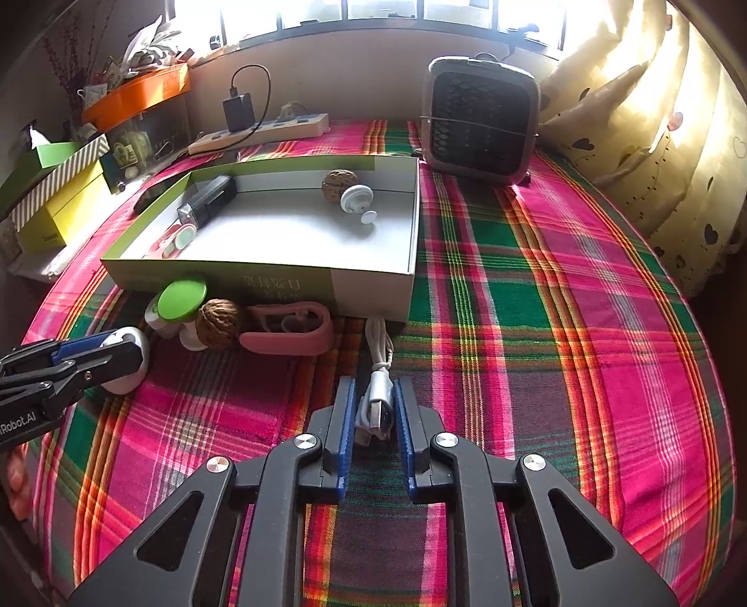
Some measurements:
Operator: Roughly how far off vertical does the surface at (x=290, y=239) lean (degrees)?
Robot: Roughly 89°
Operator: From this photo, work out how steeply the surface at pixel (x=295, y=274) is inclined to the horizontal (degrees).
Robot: Roughly 87°
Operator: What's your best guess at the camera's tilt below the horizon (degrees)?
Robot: Roughly 49°
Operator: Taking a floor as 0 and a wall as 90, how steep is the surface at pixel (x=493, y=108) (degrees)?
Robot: Roughly 83°
